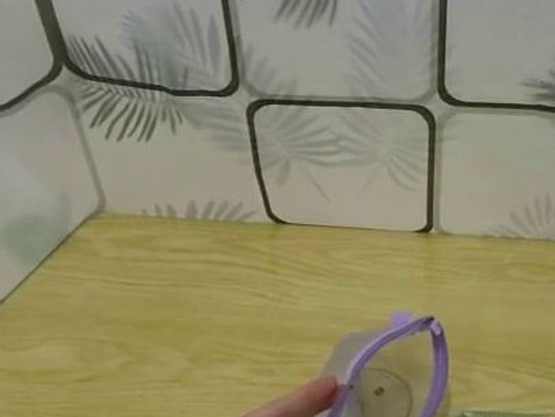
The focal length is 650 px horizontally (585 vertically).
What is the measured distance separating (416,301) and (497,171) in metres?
0.17

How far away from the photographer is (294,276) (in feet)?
2.30

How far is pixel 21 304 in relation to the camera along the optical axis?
28.25 inches

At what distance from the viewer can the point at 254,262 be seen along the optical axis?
72.9cm

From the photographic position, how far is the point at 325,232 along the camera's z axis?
0.76 meters

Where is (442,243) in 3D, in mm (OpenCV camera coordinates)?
(183, 46, 723)

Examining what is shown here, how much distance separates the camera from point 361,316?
64.4cm

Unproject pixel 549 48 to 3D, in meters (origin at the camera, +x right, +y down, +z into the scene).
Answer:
(0.246, -0.162, 0.551)

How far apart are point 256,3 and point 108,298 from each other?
0.35 metres

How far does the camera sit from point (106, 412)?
0.59m

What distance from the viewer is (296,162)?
0.70m

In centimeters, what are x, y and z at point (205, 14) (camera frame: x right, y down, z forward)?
(-6.6, -20.0, 61.9)

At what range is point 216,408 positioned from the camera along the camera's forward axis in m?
0.57

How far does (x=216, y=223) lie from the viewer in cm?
80.9

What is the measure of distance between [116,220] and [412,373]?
42.0cm
